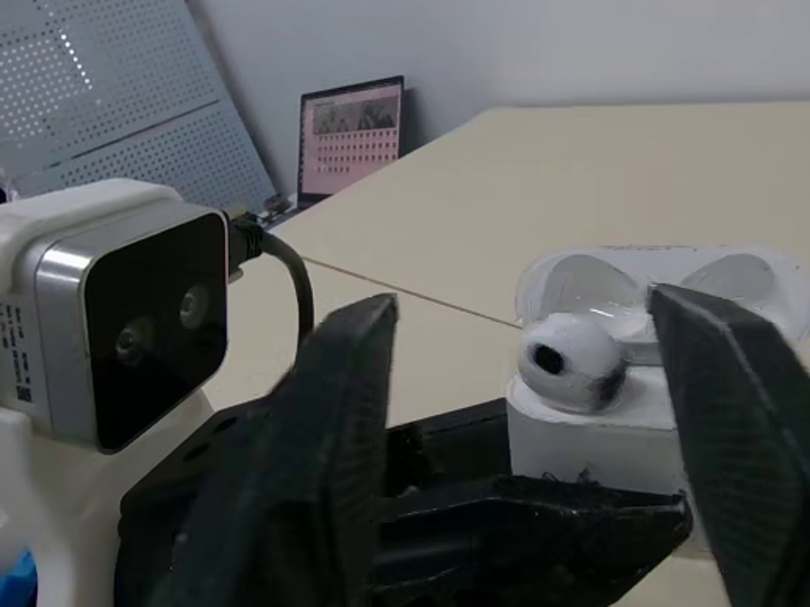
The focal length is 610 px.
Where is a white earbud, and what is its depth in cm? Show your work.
Pixel: (571, 363)
Endpoints: (518, 362), (624, 362)
Apparent size = 624 - 518 = 106 px
Physical size ~ 1.7 cm
Distance = focal length * physical size / apparent size = 610 * 1.7 / 106 = 9.8 cm
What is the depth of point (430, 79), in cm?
95.7
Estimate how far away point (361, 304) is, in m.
0.111
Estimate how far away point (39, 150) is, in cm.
118.6
